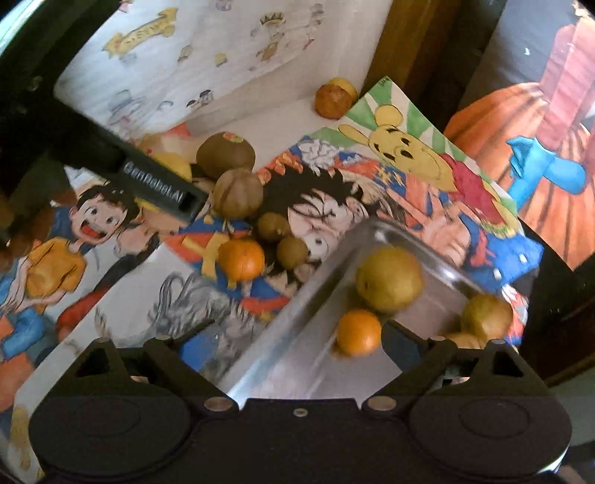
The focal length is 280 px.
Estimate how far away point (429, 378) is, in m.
0.065
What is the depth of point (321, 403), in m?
0.057
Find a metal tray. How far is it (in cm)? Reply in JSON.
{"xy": [298, 309], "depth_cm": 20.5}
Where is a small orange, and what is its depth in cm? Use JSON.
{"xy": [359, 331], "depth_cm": 19.1}
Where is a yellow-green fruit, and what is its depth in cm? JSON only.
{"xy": [389, 279], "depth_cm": 20.1}
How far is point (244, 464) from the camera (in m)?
0.039
